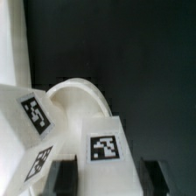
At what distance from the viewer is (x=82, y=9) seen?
164 millimetres

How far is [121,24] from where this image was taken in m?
0.163

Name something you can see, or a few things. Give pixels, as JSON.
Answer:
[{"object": "curved white seat", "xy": [77, 94]}]

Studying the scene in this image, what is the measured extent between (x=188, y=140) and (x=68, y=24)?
6.63 inches

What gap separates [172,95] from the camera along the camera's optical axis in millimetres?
167

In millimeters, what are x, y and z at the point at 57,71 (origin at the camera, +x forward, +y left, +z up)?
(173, 53, 18)

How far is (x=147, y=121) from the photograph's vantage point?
0.171 m

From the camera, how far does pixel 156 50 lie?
0.535 ft

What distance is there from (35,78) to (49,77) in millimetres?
18

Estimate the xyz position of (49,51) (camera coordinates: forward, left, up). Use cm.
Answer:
(17.0, 6.1, 3.1)

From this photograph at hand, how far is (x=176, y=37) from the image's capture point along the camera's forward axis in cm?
16.1

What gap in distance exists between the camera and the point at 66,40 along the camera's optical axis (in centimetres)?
16.8

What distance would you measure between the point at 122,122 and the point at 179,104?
0.068 m

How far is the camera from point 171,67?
0.164 m

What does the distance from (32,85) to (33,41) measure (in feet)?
0.100
